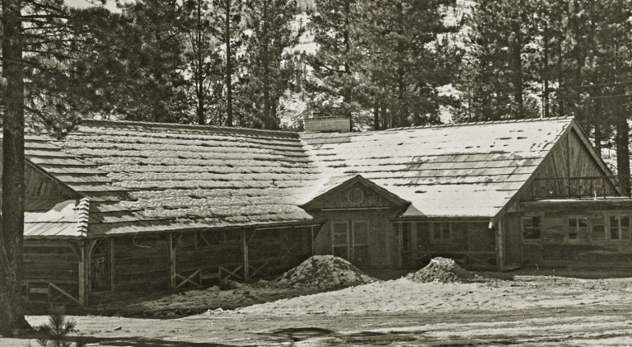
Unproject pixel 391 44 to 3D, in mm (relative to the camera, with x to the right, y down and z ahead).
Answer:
(4596, -7794, 46969)

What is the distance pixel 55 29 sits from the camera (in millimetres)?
16016

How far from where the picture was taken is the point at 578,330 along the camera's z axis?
45.9 ft

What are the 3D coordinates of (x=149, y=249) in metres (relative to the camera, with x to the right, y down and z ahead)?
(-4.97, 2.26, 23.12)

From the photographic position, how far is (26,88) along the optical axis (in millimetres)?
15141

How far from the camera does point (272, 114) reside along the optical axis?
1969 inches

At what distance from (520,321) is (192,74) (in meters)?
33.8

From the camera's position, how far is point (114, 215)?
22.1 m

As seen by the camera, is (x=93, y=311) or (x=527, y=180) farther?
(x=527, y=180)

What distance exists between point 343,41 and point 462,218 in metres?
26.3

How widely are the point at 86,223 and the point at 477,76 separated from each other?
3304 centimetres

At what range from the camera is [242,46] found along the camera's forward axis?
48.4m

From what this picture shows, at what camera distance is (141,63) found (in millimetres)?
16266

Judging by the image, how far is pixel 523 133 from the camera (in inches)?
1208

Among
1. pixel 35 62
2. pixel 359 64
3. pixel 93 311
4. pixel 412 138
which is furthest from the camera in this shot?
pixel 359 64

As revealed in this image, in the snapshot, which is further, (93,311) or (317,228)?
(317,228)

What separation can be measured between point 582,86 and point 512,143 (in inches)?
679

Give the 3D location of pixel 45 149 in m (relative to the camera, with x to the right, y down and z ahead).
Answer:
(-8.30, -0.73, 23.80)

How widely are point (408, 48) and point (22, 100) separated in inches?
1354

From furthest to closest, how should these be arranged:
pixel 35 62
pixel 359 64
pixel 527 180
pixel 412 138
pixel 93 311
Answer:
pixel 359 64 → pixel 412 138 → pixel 527 180 → pixel 93 311 → pixel 35 62

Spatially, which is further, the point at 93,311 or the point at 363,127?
the point at 363,127

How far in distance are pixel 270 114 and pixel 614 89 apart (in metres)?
20.9

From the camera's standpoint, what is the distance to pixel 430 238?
28.6 metres
